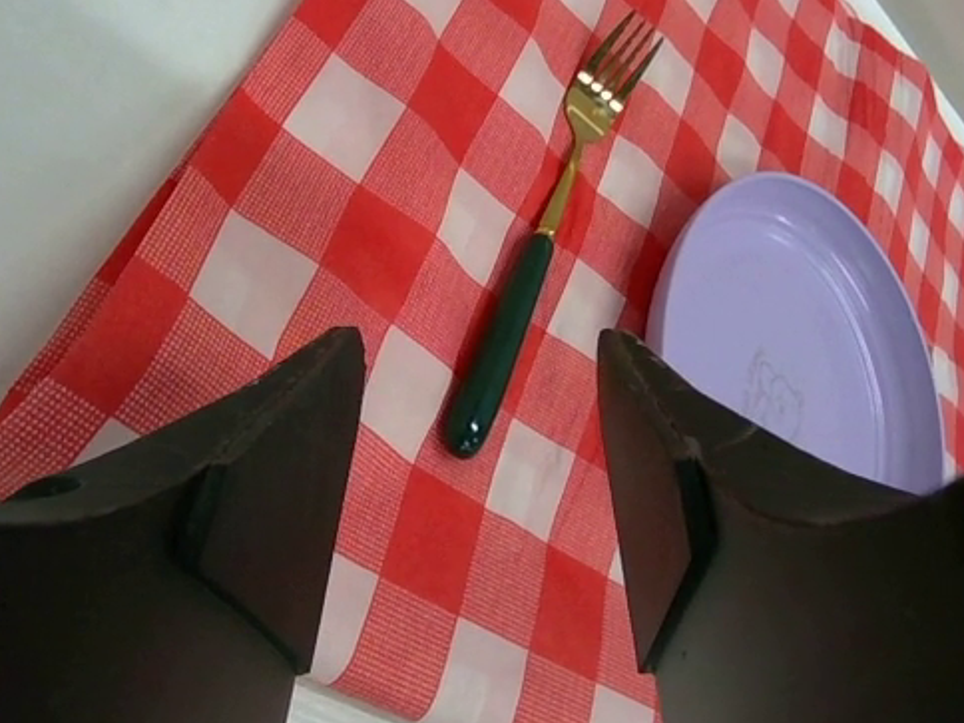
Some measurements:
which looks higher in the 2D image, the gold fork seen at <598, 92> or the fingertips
The gold fork seen at <598, 92> is higher in the 2D image.
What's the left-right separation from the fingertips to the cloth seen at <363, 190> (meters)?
For the cloth seen at <363, 190>: 0.042 meters to the left.
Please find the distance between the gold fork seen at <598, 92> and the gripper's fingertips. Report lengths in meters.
Distance is 0.190 meters.
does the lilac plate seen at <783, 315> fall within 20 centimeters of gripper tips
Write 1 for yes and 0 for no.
0
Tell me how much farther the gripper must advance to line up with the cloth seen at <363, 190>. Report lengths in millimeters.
About 84 millimeters.
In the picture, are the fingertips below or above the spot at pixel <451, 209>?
In the picture, the fingertips are below the spot at pixel <451, 209>.
